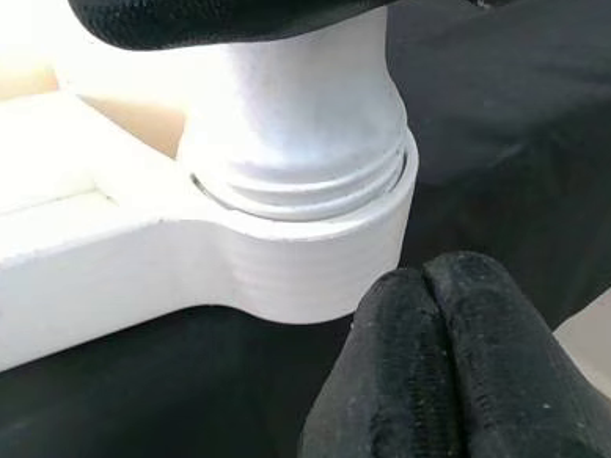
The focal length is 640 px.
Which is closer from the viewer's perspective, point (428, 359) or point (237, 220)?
point (428, 359)

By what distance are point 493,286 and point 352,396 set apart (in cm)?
2.5

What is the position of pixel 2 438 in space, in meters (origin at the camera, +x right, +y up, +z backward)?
(-0.079, -0.055, -0.180)

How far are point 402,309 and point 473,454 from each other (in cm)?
2.0

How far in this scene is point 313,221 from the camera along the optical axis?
0.504 feet

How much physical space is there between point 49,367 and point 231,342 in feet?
0.162

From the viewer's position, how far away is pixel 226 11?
74 millimetres

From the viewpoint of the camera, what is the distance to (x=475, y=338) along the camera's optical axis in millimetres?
70

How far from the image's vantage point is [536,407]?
6.0 cm

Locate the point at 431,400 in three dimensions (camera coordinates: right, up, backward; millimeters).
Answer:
(12, -17, -63)

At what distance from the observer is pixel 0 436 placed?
18.0cm

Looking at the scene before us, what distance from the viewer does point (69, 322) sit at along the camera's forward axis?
0.178 metres

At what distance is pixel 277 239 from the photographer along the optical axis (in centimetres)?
15.4

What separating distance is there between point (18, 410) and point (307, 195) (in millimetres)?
101

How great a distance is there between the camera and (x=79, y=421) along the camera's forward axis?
0.613 ft

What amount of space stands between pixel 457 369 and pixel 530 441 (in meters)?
0.013

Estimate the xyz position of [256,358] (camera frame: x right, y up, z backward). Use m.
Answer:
(-0.014, -0.039, -0.199)

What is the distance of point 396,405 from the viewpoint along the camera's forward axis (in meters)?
0.061

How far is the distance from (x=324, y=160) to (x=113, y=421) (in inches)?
4.03
